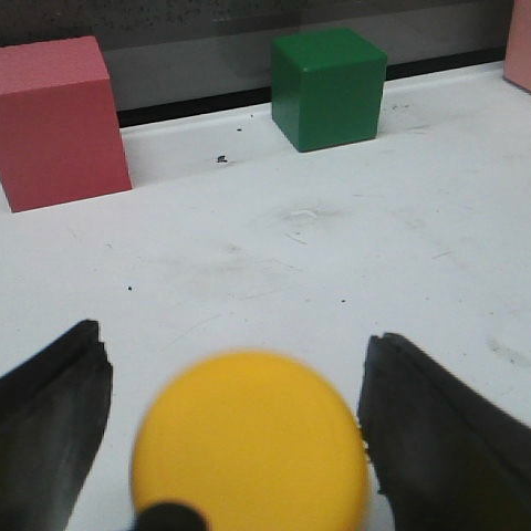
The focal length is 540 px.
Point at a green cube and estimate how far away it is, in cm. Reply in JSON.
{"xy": [328, 72], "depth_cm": 28.1}
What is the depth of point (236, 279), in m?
0.23
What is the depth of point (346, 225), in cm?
25.4
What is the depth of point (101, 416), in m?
0.11
